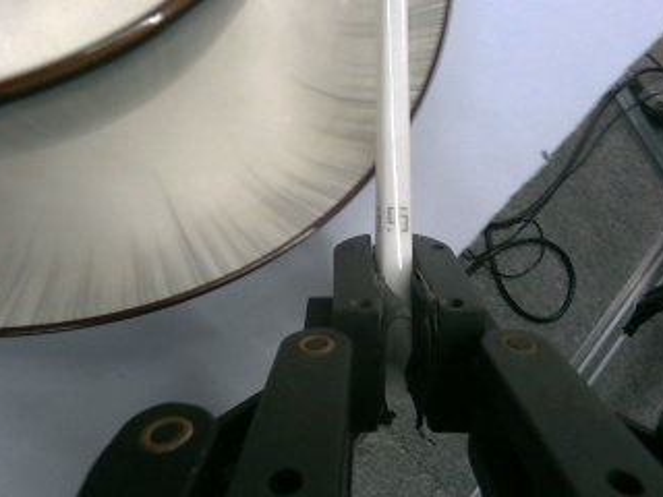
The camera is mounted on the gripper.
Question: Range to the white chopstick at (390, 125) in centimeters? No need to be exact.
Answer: The white chopstick at (390, 125) sits about 9 cm away.

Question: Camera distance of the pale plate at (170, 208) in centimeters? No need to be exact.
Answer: 11 cm from the camera.

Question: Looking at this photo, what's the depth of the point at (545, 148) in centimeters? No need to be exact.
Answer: 15 cm.

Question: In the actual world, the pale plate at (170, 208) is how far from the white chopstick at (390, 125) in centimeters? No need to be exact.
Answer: That's roughly 5 cm.

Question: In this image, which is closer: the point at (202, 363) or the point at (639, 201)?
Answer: The point at (202, 363).

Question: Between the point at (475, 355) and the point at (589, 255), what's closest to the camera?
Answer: The point at (475, 355) is closer to the camera.

